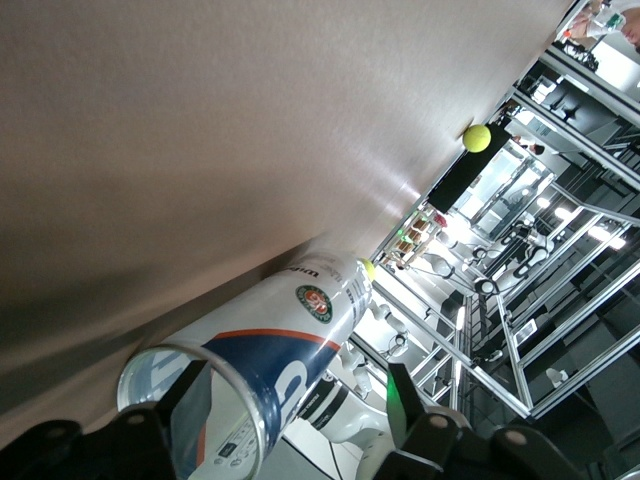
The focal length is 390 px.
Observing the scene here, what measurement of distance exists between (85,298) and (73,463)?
0.141 feet

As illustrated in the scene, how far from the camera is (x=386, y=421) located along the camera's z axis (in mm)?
812

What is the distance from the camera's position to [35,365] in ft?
0.370

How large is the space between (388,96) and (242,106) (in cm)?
13.1

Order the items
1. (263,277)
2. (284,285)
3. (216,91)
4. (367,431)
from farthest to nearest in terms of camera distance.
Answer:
(367,431)
(263,277)
(284,285)
(216,91)

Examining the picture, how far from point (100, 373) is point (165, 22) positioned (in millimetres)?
139

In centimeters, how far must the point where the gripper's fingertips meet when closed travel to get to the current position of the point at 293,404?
2.0

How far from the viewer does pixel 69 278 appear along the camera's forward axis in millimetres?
98

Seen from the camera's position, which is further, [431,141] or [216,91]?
[431,141]

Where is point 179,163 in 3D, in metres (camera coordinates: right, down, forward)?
(-0.038, -0.021, 0.102)

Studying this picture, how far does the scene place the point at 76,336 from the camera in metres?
0.120

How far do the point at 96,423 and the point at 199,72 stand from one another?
0.188 m

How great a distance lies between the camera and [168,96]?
0.082m

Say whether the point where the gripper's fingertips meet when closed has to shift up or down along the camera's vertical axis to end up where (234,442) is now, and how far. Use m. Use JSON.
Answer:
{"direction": "down", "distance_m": 0.022}

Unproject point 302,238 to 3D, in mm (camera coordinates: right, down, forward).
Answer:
(-15, -4, 286)

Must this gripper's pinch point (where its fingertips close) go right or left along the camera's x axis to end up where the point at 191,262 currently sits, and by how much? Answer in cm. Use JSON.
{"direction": "left", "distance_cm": 4.1}

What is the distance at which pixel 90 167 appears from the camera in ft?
0.257

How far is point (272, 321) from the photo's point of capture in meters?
0.189

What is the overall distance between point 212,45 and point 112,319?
3.82 inches

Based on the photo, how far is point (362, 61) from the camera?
0.154 m

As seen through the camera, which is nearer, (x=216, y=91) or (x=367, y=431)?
(x=216, y=91)

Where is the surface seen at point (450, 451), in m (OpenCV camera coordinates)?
(0.033, 0.054, 0.101)

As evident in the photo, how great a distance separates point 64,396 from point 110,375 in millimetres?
23

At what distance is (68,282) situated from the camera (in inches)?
3.89

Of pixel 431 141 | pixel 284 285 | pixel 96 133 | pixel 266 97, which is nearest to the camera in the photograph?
pixel 96 133

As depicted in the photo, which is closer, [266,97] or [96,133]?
[96,133]

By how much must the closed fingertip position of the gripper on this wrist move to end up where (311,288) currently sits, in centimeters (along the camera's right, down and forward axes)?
(0.3, -3.6, 6.8)
